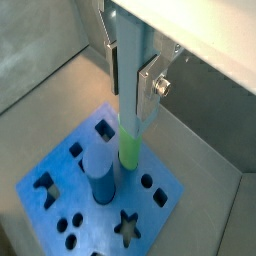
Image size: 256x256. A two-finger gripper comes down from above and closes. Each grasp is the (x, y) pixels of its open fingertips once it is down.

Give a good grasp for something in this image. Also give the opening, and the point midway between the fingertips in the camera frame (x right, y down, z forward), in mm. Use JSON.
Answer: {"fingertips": [[79, 180], [119, 162]], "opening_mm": 62, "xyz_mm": [-37, 49, 234]}

